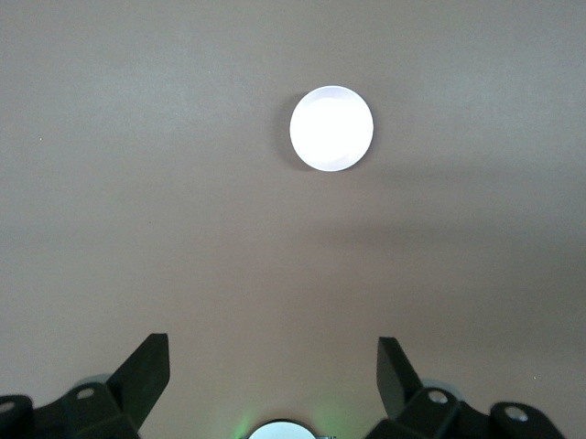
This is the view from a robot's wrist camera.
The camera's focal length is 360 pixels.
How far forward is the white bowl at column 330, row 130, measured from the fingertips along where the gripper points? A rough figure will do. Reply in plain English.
Counting only the direction the gripper points, the white bowl at column 330, row 130 is ahead of the jaw tips by 393 mm.
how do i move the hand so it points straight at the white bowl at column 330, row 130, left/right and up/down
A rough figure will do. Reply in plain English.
Before approaching the white bowl at column 330, row 130, the arm must first move 63 mm right and 171 mm up.
